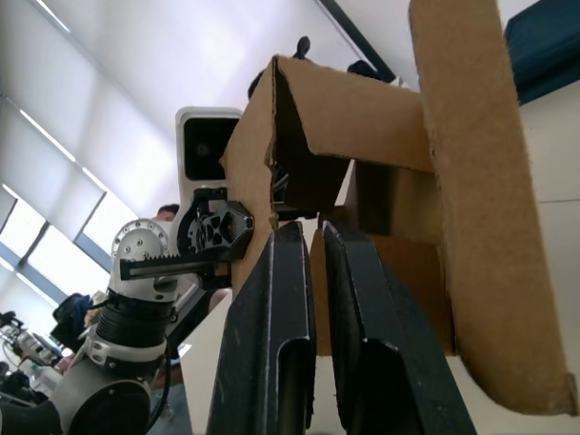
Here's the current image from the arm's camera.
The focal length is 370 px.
How far back from the spot at x=482, y=256 is the spot at x=185, y=182 along the optical axis, in centimeters? Just the number.
=> 15.8
Could you estimate how far the spot at x=265, y=128 is from the camera, in centimeters? Just the number.
=> 11.8
Estimate the camera's range to the spot at x=450, y=73. Report lengths in centimeters. Just the number.
=> 7.9
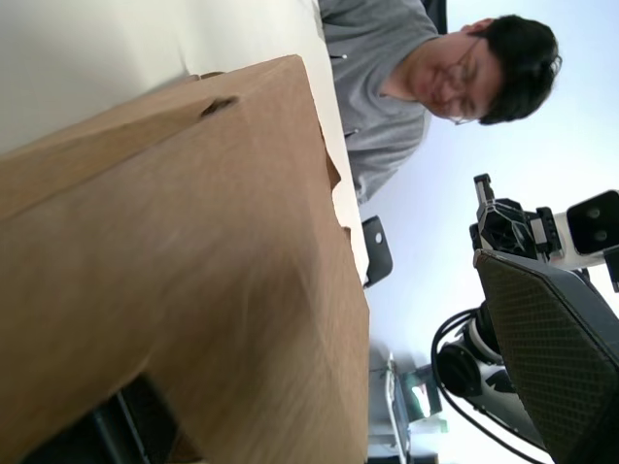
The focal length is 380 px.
How far back from the spot at x=183, y=69 is the spot at x=481, y=58 along the optical axis, in centimeters? Just the number.
=> 55.1
Could you estimate how far the spot at x=75, y=14 is from the camera, in centimeters? Just the number.
=> 13.1
Estimate the camera's range to the spot at x=491, y=58. Report lengths in centimeters. Just the number.
=> 73.4
